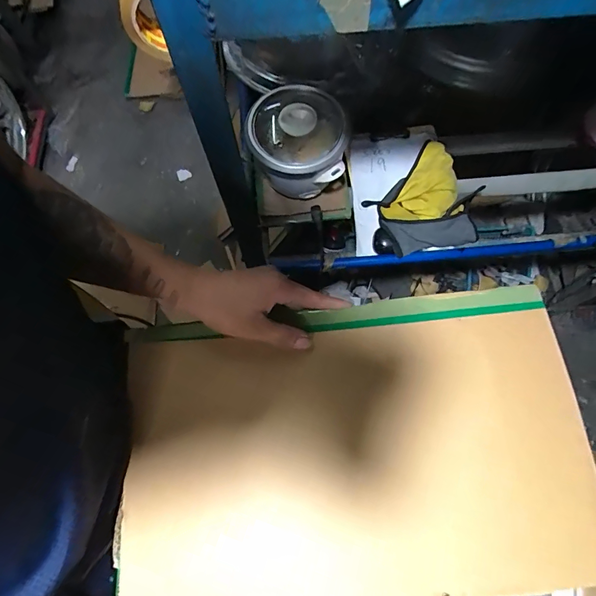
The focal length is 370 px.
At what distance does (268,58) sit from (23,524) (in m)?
1.057

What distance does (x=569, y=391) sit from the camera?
1.210 feet

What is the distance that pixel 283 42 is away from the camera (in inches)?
34.92

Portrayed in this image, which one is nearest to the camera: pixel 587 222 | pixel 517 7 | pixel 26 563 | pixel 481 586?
pixel 26 563

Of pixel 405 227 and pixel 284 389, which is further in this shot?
pixel 405 227

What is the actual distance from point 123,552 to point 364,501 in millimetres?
219

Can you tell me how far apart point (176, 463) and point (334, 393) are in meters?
0.165

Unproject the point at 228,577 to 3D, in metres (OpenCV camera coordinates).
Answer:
(-0.060, 0.242, 0.324)

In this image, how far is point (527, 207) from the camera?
1622 millimetres

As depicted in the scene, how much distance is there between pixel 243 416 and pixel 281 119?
594 mm

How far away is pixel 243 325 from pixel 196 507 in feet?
0.565

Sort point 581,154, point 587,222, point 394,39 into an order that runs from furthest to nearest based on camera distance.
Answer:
point 587,222 → point 581,154 → point 394,39

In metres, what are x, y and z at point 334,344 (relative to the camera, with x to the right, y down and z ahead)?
(0.038, 0.048, 0.387)

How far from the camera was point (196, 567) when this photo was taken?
32.7cm

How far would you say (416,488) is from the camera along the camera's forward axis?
33.7 centimetres

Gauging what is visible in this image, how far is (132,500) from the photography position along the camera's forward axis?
13.59 inches

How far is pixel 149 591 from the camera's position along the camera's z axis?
320 mm

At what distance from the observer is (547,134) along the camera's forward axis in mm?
969

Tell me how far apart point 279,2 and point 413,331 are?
0.325 metres

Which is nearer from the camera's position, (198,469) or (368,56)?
(198,469)

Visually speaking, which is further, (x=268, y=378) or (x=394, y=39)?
(x=394, y=39)

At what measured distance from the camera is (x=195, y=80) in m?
0.376

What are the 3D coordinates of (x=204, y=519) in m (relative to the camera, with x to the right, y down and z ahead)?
(-0.085, 0.202, 0.341)
